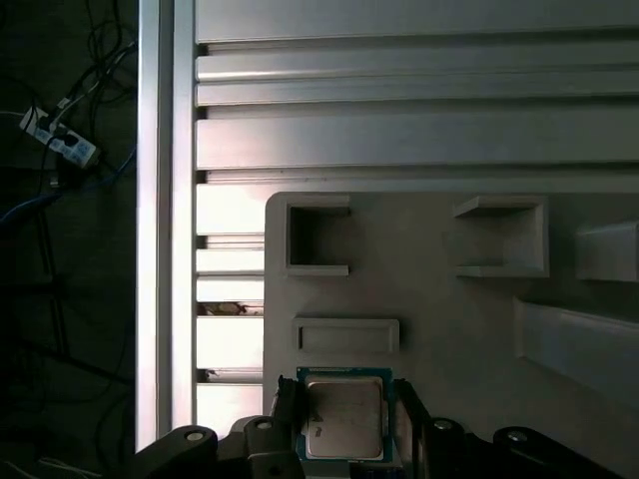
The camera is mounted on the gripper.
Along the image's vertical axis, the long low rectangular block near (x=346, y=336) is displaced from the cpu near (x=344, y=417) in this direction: up.
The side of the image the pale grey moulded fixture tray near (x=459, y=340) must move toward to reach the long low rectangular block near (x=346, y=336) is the left.
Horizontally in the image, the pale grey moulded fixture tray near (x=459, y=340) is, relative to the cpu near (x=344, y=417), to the right.
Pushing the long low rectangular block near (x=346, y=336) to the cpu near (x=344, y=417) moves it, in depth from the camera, closer
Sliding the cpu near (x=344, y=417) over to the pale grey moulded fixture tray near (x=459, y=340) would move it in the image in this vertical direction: up.
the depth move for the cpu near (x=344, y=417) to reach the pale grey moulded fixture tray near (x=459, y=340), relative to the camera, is farther
